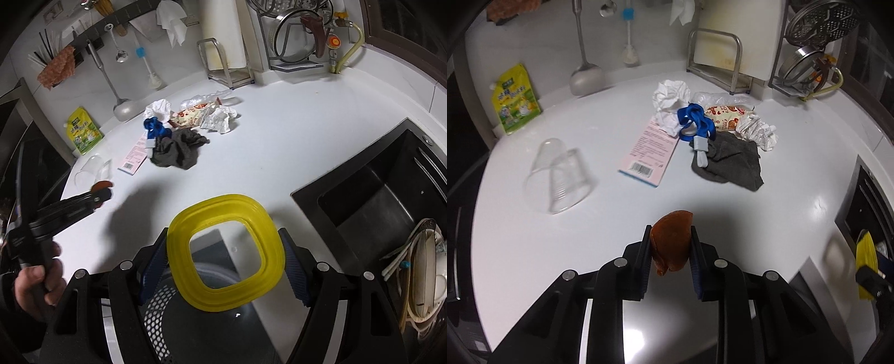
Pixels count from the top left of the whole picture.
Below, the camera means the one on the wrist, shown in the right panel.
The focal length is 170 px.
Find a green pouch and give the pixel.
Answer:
[514, 98]

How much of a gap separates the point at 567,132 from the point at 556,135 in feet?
0.09

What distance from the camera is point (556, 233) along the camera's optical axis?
16.5 centimetres

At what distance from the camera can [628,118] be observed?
299 mm

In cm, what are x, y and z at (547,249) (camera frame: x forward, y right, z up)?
(15.3, -14.3, -7.2)

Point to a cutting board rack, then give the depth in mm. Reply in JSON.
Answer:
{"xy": [739, 57], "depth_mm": 293}

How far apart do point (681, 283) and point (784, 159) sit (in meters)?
0.25

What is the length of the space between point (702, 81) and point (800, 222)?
452 mm

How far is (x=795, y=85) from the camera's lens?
38.4cm

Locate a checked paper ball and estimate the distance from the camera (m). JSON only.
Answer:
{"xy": [757, 132], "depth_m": 0.240}

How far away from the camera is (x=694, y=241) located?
0.328ft

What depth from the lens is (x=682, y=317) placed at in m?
0.12

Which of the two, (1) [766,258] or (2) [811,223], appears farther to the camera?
(2) [811,223]

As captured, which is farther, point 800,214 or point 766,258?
point 800,214

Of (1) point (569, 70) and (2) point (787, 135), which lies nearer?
(2) point (787, 135)

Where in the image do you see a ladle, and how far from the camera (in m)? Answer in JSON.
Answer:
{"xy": [585, 75], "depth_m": 0.312}

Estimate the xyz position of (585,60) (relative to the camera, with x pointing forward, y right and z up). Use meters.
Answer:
(0.279, -0.197, 0.293)

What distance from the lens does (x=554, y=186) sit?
205 mm

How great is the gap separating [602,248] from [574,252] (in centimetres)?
3.4

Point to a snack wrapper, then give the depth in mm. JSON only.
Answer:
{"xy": [726, 119], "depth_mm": 265}

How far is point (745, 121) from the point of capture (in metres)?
0.25

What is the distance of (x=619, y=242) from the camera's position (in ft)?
0.54

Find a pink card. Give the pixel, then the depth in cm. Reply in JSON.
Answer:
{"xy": [651, 153], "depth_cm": 22.7}
